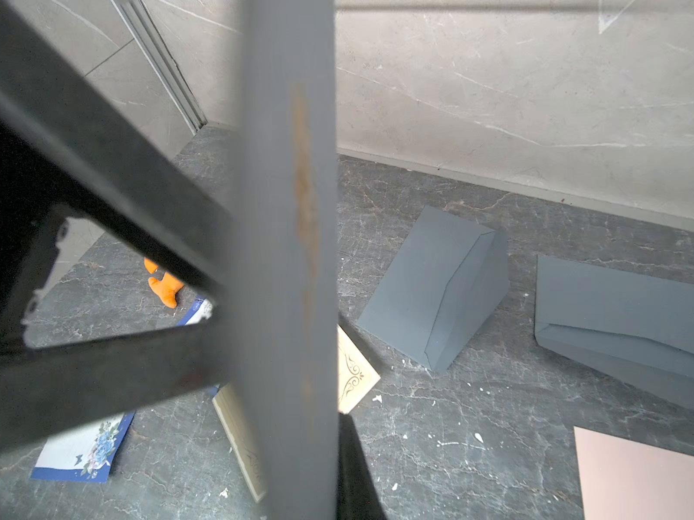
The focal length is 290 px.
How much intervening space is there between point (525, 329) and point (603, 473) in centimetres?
13.9

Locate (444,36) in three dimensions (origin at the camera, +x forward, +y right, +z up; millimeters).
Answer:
(379, 126, 269)

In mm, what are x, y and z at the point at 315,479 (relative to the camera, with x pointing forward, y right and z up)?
(66, -7, -46)

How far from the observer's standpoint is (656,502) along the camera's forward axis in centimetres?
27.4

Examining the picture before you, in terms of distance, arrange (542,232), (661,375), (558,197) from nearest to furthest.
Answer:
1. (661,375)
2. (542,232)
3. (558,197)

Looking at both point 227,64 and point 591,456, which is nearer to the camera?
point 591,456

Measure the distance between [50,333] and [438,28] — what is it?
2.352 ft

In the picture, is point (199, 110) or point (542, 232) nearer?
point (542, 232)

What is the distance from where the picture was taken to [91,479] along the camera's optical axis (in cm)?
33.9

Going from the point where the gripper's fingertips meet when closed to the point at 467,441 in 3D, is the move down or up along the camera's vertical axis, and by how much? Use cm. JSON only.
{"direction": "down", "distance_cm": 13.1}

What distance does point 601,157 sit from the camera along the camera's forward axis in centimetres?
40.6

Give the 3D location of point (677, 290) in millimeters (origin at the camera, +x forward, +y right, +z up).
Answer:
(360, 397, -34)

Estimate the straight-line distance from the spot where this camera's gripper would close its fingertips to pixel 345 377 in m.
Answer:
0.271

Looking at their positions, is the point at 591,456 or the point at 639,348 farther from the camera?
the point at 639,348

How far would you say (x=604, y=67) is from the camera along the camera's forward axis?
334mm

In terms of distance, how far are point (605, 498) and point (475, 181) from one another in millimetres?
391

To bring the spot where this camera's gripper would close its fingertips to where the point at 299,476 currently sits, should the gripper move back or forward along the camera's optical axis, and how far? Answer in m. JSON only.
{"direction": "back", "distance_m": 0.044}

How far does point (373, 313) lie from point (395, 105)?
31.8cm

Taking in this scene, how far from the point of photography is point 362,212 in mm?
488

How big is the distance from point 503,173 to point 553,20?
0.655ft

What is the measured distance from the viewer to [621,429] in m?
0.304

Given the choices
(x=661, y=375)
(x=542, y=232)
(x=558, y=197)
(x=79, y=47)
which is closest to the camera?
(x=661, y=375)

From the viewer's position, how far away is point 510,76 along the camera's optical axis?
0.380m

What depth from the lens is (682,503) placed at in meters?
0.272

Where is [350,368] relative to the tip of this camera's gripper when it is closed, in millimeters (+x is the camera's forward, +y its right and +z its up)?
(258, 5, -72)

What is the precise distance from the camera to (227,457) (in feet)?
1.115

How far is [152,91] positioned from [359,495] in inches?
32.05
